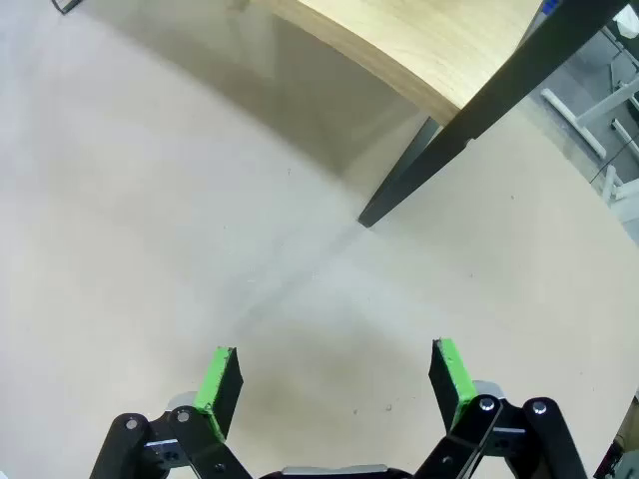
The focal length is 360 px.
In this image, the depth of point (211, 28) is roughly 11 inches.
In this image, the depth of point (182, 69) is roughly 11 inches.
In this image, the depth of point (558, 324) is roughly 11 inches.
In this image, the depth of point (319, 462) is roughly 9 inches.
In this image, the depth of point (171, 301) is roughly 10 inches.
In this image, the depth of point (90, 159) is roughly 10 inches.
